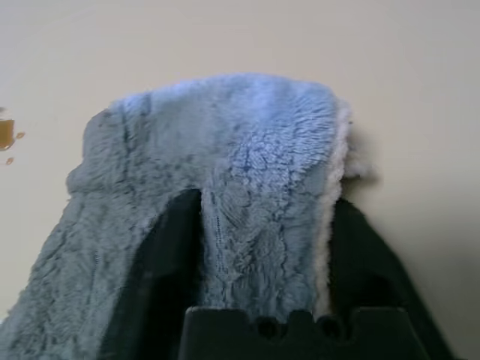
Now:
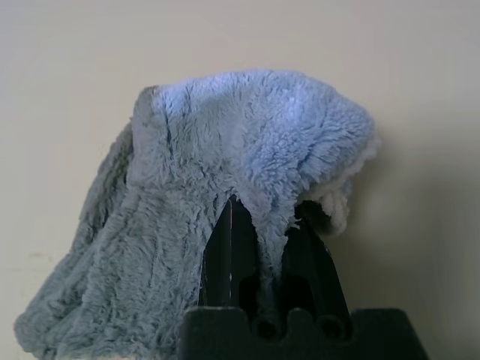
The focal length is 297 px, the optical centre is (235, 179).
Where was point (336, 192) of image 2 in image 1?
moved
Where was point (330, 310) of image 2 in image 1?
on the gripper
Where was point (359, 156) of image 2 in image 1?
moved
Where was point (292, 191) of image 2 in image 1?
moved
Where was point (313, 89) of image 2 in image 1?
moved
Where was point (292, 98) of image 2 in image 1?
moved
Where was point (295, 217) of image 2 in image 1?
on the gripper
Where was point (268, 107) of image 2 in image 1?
moved
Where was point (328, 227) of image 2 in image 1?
moved
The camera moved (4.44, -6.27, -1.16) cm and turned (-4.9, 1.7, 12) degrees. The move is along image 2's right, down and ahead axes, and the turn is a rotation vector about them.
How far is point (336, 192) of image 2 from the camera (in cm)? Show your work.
In image 1: it moved, so can't triangulate
Depth by eye ≈ 11.2 cm
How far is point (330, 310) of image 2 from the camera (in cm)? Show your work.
In image 1: it moves with the camera, so can't triangulate
Depth by eye ≈ 6.9 cm
